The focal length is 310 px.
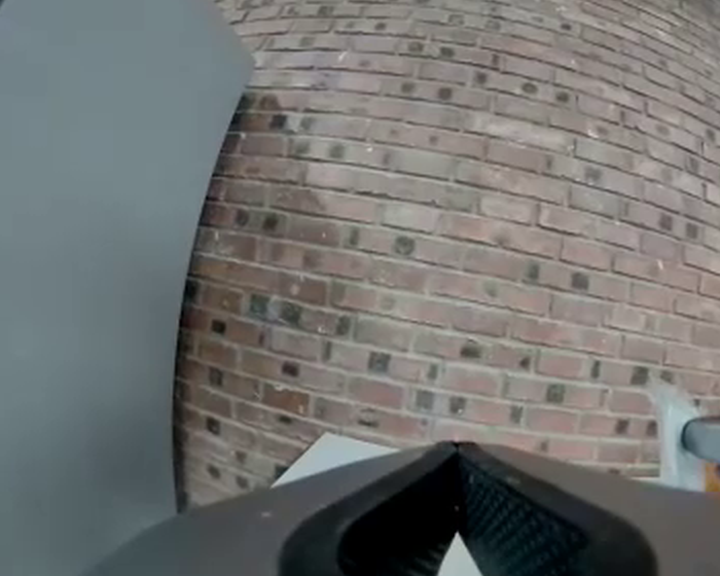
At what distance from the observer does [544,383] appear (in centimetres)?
51.1

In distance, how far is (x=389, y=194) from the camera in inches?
23.79

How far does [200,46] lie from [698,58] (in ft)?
4.006

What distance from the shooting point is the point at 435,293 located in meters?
0.573

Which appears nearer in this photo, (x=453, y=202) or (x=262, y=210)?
(x=453, y=202)

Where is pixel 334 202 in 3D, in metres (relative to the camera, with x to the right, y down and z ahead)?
(-0.055, -0.172, 0.632)

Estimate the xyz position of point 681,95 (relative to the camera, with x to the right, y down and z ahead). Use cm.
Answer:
(76.6, -51.4, 43.5)

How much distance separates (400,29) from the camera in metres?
0.623

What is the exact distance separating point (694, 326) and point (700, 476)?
22.81 inches

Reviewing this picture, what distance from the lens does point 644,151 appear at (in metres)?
0.467

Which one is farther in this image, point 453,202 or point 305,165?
point 305,165

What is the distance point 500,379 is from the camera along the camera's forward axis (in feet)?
1.752

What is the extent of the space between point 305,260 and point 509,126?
1.650 feet

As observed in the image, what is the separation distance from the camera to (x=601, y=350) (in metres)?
0.483

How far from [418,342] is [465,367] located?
10.3 centimetres

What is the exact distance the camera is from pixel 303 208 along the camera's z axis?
64.8cm

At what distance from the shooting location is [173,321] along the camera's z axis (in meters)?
0.615

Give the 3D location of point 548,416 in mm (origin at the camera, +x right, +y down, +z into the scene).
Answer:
(358, 260, 505)

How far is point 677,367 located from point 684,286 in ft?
0.600

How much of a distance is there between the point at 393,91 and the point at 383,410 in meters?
0.669
